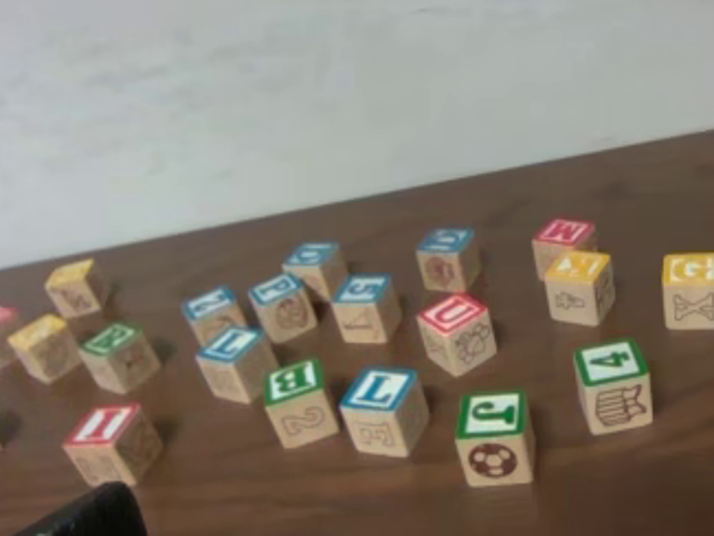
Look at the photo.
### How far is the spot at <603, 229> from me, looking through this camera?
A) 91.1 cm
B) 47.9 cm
B

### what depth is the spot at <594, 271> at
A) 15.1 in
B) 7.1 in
A

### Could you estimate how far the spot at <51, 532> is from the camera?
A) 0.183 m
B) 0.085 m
B

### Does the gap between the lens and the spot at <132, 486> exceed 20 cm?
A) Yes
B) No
A

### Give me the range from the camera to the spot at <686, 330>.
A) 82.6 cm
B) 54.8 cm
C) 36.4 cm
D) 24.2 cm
C

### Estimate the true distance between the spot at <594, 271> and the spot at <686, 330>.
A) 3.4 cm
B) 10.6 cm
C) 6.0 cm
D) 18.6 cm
C

